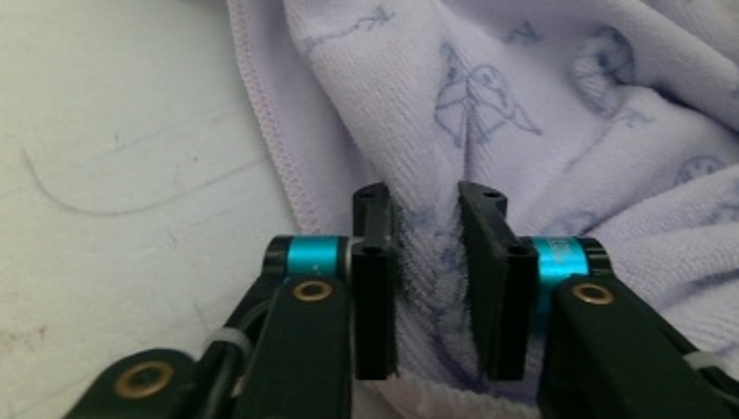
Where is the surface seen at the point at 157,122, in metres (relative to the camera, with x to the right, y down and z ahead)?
(-0.063, -0.026, 0.134)

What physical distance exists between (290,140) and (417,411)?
0.071 metres

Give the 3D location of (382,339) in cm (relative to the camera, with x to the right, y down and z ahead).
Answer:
(0.2, 2.2, 7.6)

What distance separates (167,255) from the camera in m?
0.112

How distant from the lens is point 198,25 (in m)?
0.157

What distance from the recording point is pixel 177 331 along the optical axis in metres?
0.103

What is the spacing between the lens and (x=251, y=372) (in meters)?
0.054

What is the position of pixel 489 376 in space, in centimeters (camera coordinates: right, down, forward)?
(2.2, 3.0, 8.0)

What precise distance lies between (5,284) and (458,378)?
0.107 metres

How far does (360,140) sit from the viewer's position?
0.100 metres

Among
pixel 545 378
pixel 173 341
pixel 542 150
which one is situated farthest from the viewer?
pixel 542 150

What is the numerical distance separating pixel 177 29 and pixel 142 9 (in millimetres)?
18

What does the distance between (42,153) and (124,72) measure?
35 millimetres

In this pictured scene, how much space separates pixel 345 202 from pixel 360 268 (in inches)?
1.34

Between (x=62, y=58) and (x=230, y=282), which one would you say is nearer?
(x=230, y=282)

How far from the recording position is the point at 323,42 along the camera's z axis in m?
0.110

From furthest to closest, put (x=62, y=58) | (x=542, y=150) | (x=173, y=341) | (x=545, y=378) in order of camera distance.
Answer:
1. (x=62, y=58)
2. (x=542, y=150)
3. (x=173, y=341)
4. (x=545, y=378)

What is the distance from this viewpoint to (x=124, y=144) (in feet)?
0.425

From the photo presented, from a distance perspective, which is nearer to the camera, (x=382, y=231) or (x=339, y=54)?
(x=382, y=231)

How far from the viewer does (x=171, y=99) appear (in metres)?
0.139

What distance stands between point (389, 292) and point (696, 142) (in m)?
0.111

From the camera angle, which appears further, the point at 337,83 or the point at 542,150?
the point at 542,150

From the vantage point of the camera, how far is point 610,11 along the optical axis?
135 millimetres
